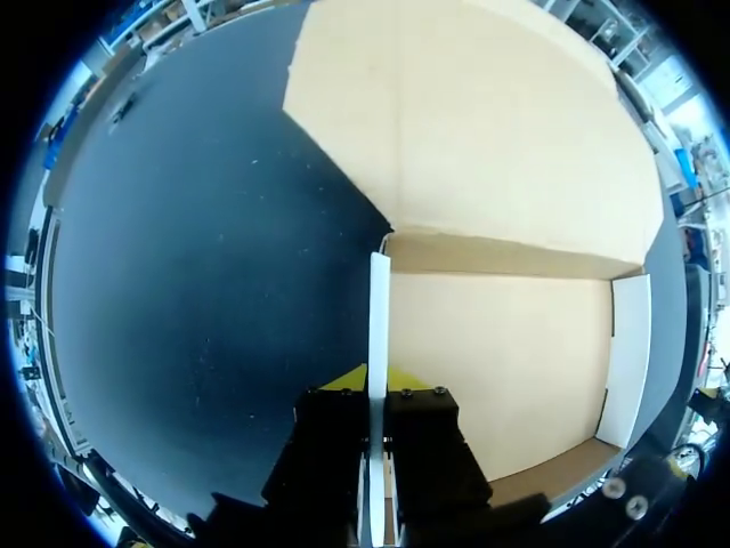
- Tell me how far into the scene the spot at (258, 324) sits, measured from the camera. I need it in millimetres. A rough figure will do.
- about 113 millimetres
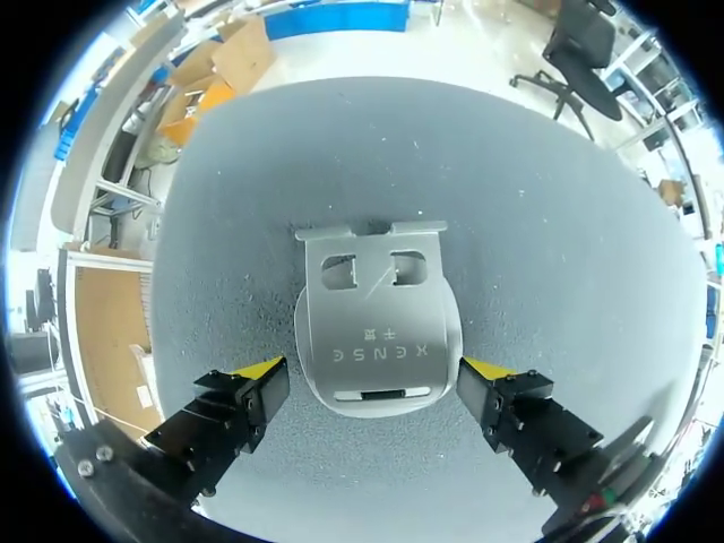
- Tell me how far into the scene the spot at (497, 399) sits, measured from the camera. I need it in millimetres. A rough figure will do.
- about 65 millimetres
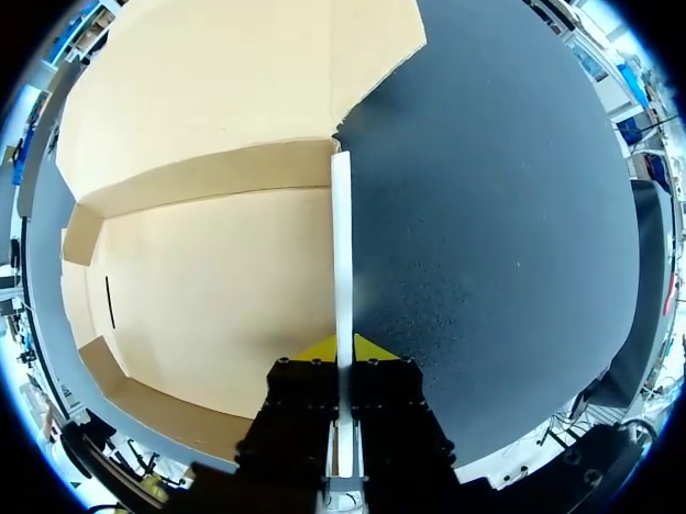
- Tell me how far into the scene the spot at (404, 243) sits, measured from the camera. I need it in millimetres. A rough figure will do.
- about 111 millimetres
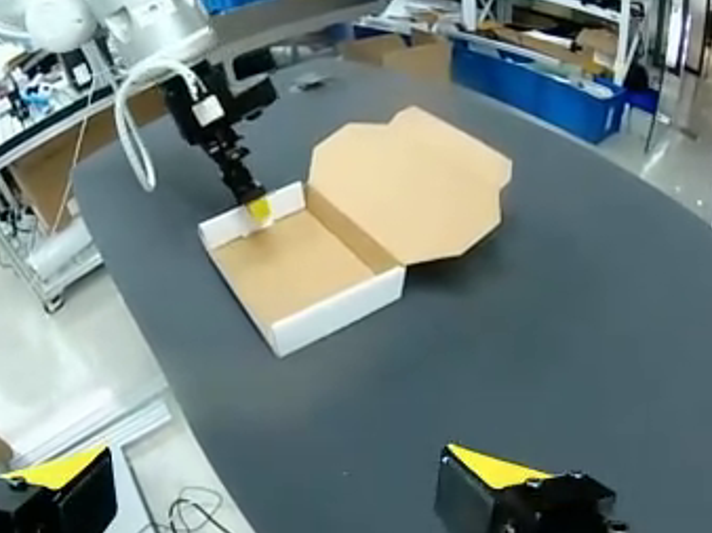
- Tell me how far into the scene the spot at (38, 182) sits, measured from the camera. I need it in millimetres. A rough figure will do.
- about 1385 millimetres
